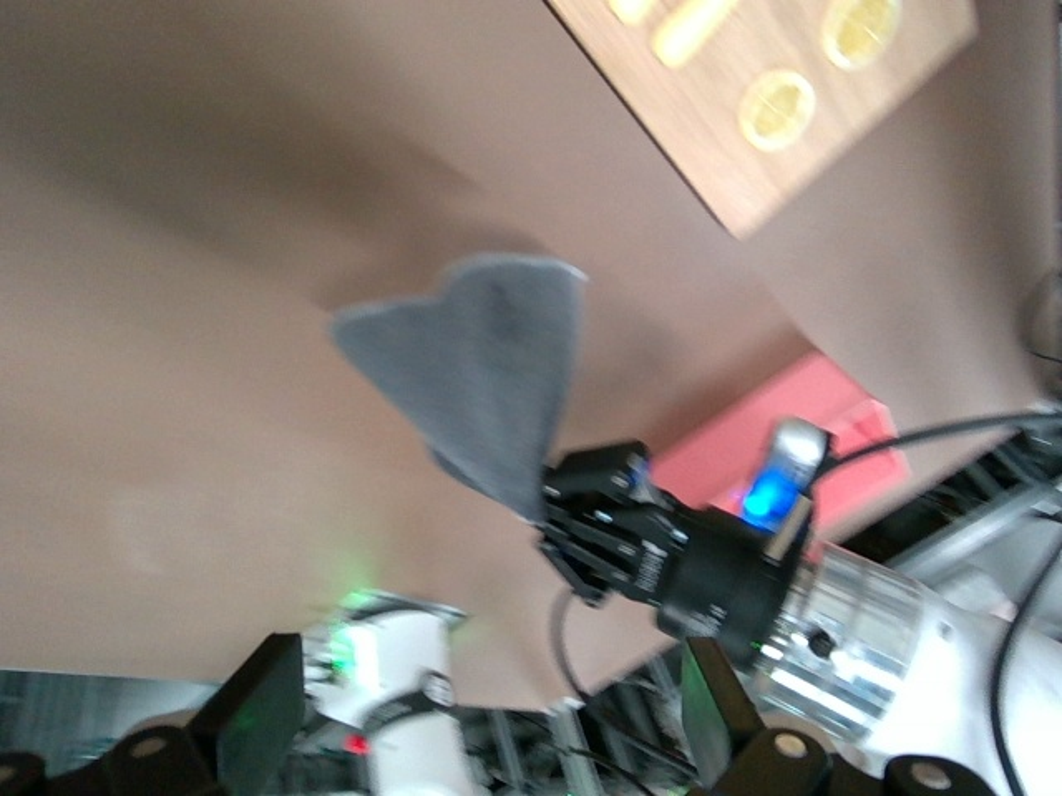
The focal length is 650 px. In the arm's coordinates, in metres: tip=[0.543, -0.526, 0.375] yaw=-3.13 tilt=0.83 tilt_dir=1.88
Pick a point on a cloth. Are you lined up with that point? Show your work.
Cloth: at (482, 373)
Going straight down, the gripper lands at: (327, 62)
Error right in the image ≈ 0.043 m
Error up in the image ≈ -0.124 m
Image right, in the arm's axes = (cos(yaw), sin(yaw)) = (cos(-3.13), sin(-3.13)) = (-1.000, -0.012)
Image up, in the arm's axes = (-sin(yaw), cos(yaw)) = (0.012, -1.000)
Move = error right × image right + error up × image up = 0.043 × (-1.000, -0.012) + (-0.124) × (0.012, -1.000) = (-0.044, 0.123) m
Target = tip + move = (0.543, -0.526) + (-0.044, 0.123) = (0.499, -0.403) m
Length of the move = √((-0.044)² + 0.123²) = 0.131 m
Lined up (within 0.02 m)? 0.131 ≥ 0.02, so no
